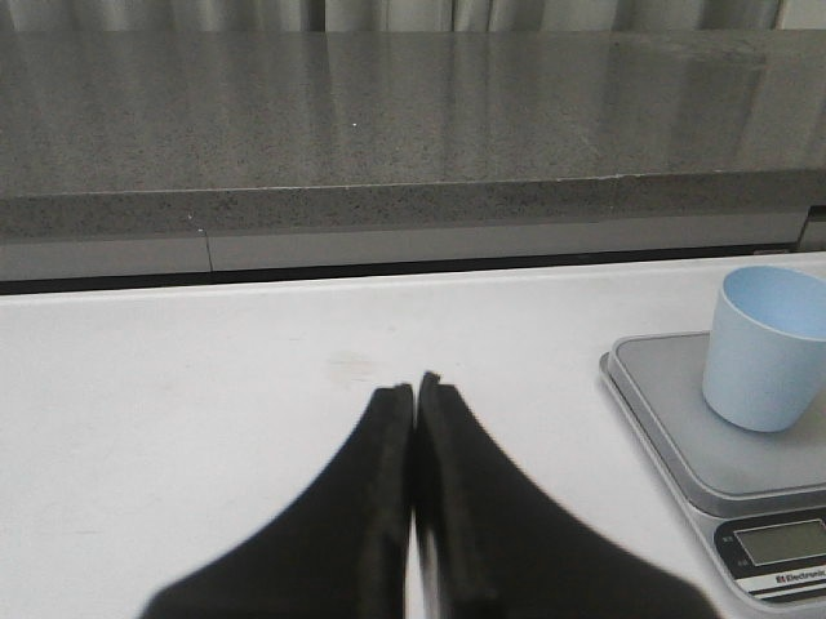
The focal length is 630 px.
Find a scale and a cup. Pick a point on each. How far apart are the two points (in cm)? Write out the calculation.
Scale: pixel (750, 489), depth ≈ 35.7 cm
Cup: pixel (764, 374), depth ≈ 36.1 cm
Offset in the image plane ≈ 6.4 cm
Depth offset = 36.1 - 35.7 = 0.4 cm
Straight-line distance = √(offset in the image plane² + depth offset²) = √(6.4² + 0.4²) = 6.4 cm
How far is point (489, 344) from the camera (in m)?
0.52
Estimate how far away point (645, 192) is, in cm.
58.9
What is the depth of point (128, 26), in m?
1.03
